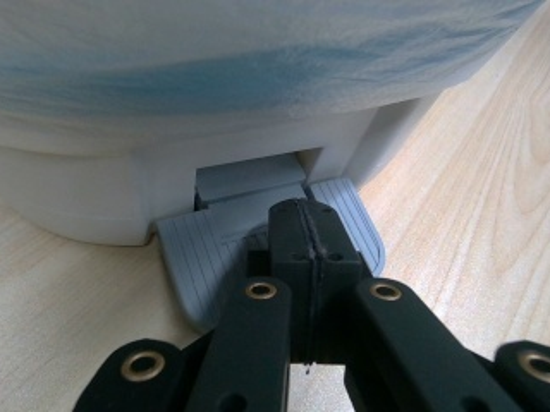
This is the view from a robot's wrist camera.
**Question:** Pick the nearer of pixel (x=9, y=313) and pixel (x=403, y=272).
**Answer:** Pixel (x=9, y=313) is closer to the camera.

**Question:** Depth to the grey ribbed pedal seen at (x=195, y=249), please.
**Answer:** Maybe 9.5 centimeters.

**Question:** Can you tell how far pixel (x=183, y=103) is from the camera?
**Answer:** Pixel (x=183, y=103) sits about 6.1 centimeters away.

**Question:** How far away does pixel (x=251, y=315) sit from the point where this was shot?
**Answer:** It's about 6.3 centimeters away.

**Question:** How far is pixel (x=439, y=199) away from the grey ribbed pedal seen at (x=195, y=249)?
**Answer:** Best guess: 11.3 centimeters.

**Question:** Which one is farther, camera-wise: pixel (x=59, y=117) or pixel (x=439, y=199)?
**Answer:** pixel (x=439, y=199)

